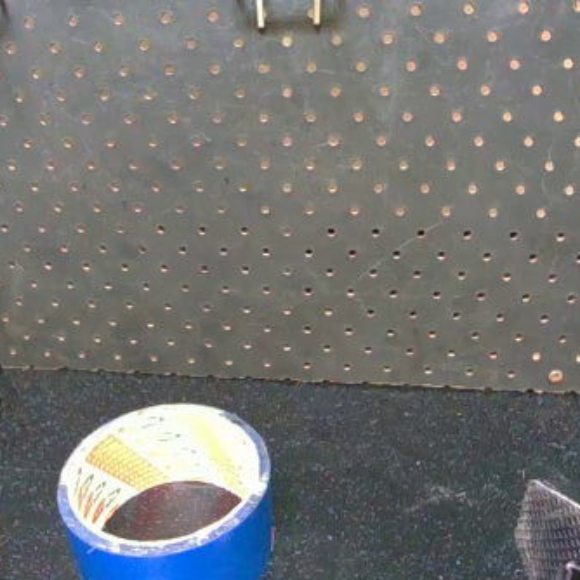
### In gripper terms, how much left/right and up/down until the tool tip points at the tape roll? Reply in plain English.
The move is 51 mm to the left and 150 mm down.

### how much do we shift the wrist sideways to center the fingers on the pegboard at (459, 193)
Reply in plain English.
Maybe 107 mm to the right.

### How far in front of the tool tip does the tape roll sit along the gripper's axis, ignoring sideways offset? Reply in plain English.
144 mm in the pointing direction.

### Quick one: depth of the pegboard? Reply in plain English.
The pegboard sits about 314 mm away.

